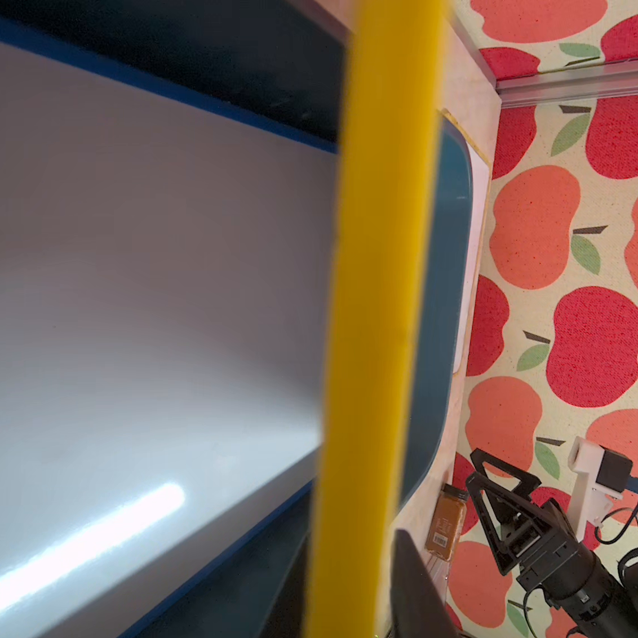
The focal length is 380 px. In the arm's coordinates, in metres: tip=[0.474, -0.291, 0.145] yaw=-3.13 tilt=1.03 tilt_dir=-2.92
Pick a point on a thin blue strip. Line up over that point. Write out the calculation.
Thin blue strip: at (60, 52)
Where the gripper would land: (139, 432)
Offset right in the picture ≈ -0.005 m
Offset up in the picture ≈ 0.115 m
Picture right, in the arm's axes = (cos(yaw), sin(yaw)) = (cos(-3.13), sin(-3.13)) = (-1.000, -0.012)
Picture up, in the arm's axes = (-sin(yaw), cos(yaw)) = (0.012, -1.000)
Move = offset right × picture right + offset up × picture up = -0.005 × (-1.000, -0.012) + 0.115 × (0.012, -1.000) = (0.006, -0.115) m
Target = tip + move = (0.474, -0.291) + (0.006, -0.115) = (0.480, -0.406) m
Distance to move = √(0.006² + (-0.115)²) = 0.115 m
Lined up before moving (within 0.02 m)? 0.115 ≥ 0.02, so no
